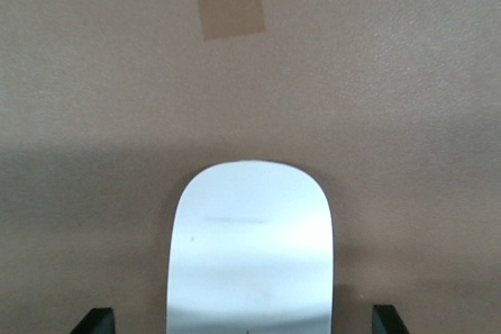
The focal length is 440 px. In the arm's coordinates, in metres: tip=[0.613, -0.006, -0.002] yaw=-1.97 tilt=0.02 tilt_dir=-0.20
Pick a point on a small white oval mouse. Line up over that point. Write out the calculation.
Small white oval mouse: pixel (251, 249)
Going straight down, the gripper lands at: (245, 314)
Gap right in the image ≈ 0.004 m
Gap up in the image ≈ 0.028 m
Image right, in the arm's axes = (cos(yaw), sin(yaw)) = (cos(-1.97), sin(-1.97)) = (-0.389, -0.921)
Image up, in the arm's axes = (-sin(yaw), cos(yaw)) = (0.921, -0.389)
Move = gap right * image right + gap up * image up = 0.004 * (-0.389, -0.921) + 0.028 * (0.921, -0.389) = (0.024, -0.015) m
Goal = tip + move = (0.613, -0.006) + (0.024, -0.015) = (0.637, -0.021) m
Length of the move = sqrt(0.024^2 + (-0.015)^2) = 0.028 m
Already lined up (within 0.02 m)? 0.028 >= 0.02, so no
